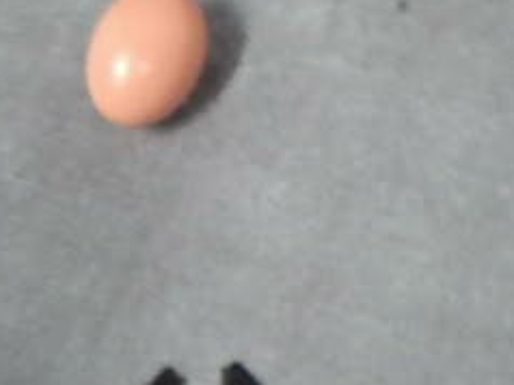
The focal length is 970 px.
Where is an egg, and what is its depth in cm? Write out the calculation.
Pixel: (150, 44)
Endpoints: (94, 36), (202, 73)
Size in the image = sqrt((202 - 94)^2 + (73 - 36)^2) = 114 px
Real size: about 4.3 cm
Distance from the camera = focal length * real size / size in the image = 970 * 4.3 / 114 = 36.6 cm
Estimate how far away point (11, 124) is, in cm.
40.3
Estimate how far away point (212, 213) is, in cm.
35.6
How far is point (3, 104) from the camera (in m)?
0.408
